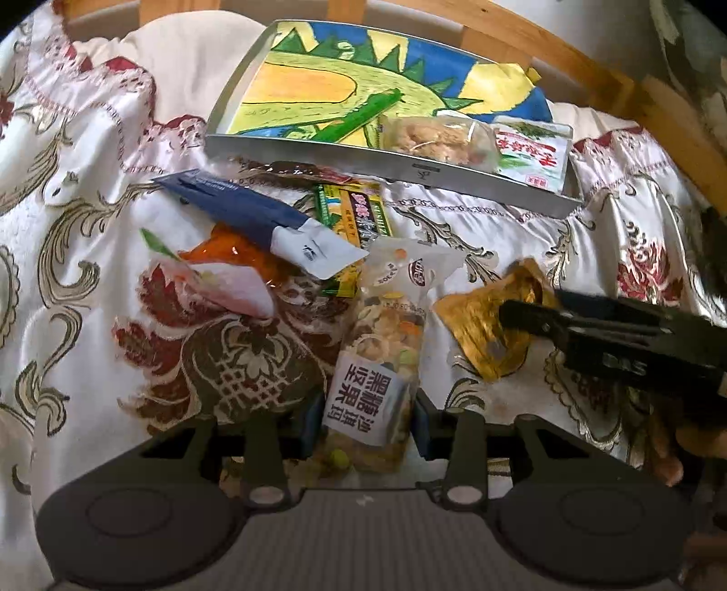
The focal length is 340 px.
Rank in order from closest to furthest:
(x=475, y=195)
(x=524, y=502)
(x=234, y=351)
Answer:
(x=524, y=502)
(x=234, y=351)
(x=475, y=195)

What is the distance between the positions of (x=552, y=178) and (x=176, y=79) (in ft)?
1.287

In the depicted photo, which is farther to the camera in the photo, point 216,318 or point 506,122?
point 506,122

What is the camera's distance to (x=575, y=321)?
149 millimetres

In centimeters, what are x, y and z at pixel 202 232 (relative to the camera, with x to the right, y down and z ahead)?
(-10.8, -5.4, 19.9)

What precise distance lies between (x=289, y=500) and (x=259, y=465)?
1.5 cm

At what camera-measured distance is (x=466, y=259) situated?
23.4 centimetres

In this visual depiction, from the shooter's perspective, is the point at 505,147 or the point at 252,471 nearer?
the point at 252,471

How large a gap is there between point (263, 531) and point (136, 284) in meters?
0.173

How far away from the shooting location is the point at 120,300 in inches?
6.18

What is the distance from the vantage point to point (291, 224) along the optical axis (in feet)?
0.567

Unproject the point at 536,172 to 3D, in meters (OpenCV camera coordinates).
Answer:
(0.158, -0.133, 0.263)

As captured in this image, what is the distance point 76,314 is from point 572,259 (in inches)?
14.87

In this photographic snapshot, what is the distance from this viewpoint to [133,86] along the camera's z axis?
20.1cm

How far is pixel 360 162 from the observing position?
0.808 feet

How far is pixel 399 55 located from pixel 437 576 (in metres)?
0.475

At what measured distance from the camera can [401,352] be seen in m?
0.134

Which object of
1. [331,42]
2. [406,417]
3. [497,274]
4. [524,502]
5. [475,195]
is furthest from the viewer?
[331,42]

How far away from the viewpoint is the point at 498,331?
0.201 m

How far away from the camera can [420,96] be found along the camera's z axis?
0.321m

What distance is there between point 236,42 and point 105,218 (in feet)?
0.875

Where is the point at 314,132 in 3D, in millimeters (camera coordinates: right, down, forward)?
(-48, -166, 273)

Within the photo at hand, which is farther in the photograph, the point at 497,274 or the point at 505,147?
the point at 505,147
